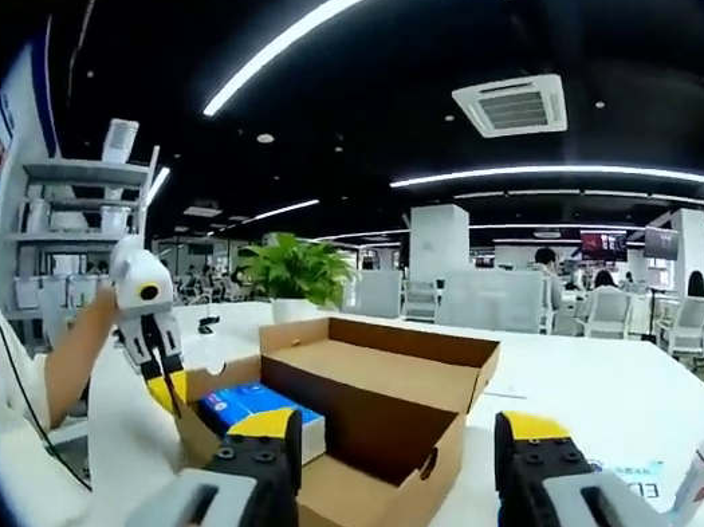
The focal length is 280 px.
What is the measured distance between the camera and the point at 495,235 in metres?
4.785

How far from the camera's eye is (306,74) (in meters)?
2.083

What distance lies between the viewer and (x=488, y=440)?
275 mm

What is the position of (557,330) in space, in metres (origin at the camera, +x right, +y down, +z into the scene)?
(2.072, 0.656, 2.264)

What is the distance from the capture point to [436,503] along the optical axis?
0.533 ft

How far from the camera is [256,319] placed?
48.06 inches

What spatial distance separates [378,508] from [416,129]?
3.280 meters

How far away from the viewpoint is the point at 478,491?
18.6 cm

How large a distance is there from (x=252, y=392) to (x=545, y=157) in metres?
3.870

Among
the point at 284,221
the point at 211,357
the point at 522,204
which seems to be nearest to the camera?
the point at 211,357

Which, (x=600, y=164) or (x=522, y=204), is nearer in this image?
(x=600, y=164)

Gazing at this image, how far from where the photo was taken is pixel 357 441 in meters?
0.262

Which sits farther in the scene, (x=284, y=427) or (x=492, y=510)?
(x=492, y=510)

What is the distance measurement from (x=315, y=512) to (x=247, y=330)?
94.5 centimetres

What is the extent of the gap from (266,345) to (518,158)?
3786 millimetres

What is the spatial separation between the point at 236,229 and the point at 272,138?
2.969m

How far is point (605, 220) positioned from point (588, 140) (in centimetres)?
279.9

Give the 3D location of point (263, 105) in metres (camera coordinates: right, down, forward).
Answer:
(-0.968, -1.657, 2.530)

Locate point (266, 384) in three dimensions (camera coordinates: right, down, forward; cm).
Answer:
(-12.7, 16.8, 36.5)

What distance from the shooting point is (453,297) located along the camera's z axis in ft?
3.907

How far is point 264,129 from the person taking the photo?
3004mm

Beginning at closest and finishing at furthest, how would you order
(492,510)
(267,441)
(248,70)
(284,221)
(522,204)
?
(267,441)
(492,510)
(248,70)
(522,204)
(284,221)

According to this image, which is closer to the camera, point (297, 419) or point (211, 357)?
point (297, 419)
